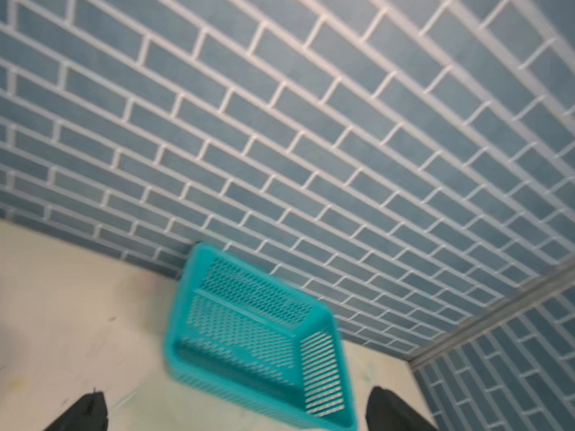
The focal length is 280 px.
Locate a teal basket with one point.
x=256, y=316
